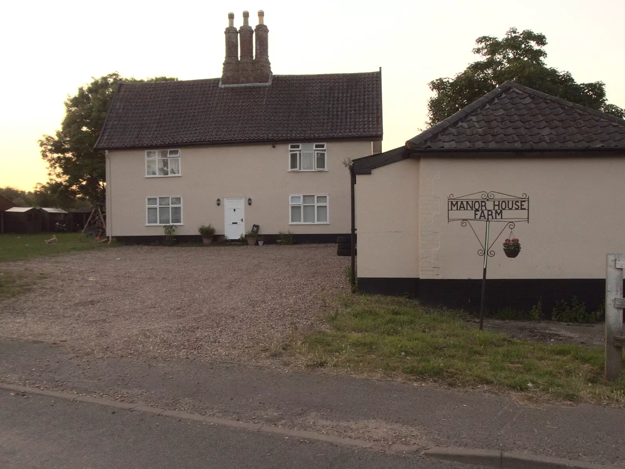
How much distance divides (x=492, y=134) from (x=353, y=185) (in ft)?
10.2

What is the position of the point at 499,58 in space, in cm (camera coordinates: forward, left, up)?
(2947, -1032, 967)

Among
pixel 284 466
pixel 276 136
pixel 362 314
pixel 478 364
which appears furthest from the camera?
pixel 276 136

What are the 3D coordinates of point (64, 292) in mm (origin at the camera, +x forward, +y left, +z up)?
(11787, 5460, -1272)

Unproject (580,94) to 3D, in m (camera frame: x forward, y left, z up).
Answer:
(27.96, -14.02, 7.30)

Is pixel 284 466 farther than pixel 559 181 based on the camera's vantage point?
No

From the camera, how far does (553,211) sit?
34.2 ft

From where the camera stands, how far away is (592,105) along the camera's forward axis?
2809 centimetres

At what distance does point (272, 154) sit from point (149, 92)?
27.7 feet

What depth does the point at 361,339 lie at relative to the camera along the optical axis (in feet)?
25.1

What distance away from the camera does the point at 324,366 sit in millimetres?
6607

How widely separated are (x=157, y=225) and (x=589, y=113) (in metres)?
20.1

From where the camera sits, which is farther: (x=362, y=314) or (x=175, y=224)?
(x=175, y=224)

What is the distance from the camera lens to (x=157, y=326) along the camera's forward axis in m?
8.77

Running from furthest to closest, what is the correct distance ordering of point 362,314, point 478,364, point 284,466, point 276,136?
point 276,136, point 362,314, point 478,364, point 284,466

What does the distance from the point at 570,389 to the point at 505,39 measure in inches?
1106

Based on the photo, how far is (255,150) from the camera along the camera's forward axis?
998 inches

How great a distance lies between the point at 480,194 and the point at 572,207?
180 centimetres

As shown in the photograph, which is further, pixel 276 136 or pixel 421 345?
pixel 276 136

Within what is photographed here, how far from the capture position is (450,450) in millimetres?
4394

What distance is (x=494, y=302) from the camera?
34.6 feet

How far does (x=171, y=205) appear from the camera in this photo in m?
26.0

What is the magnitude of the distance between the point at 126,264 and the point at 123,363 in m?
11.0
